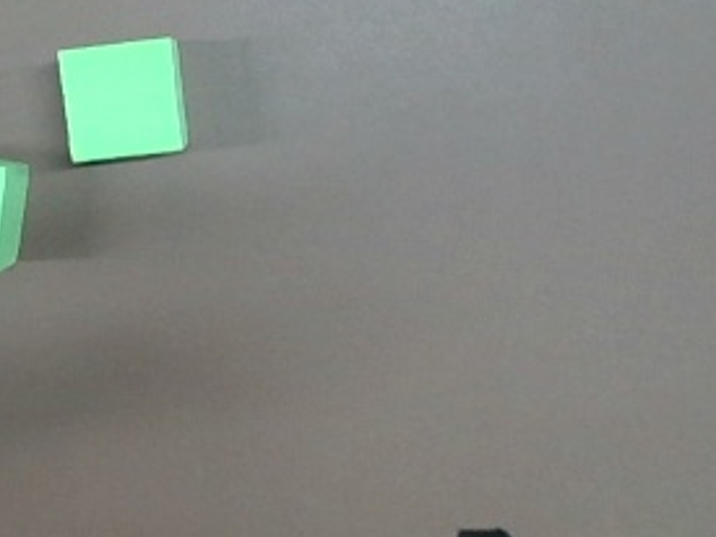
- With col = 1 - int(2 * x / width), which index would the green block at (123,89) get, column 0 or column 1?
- Column 1
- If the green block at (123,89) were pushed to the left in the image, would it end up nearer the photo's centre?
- No
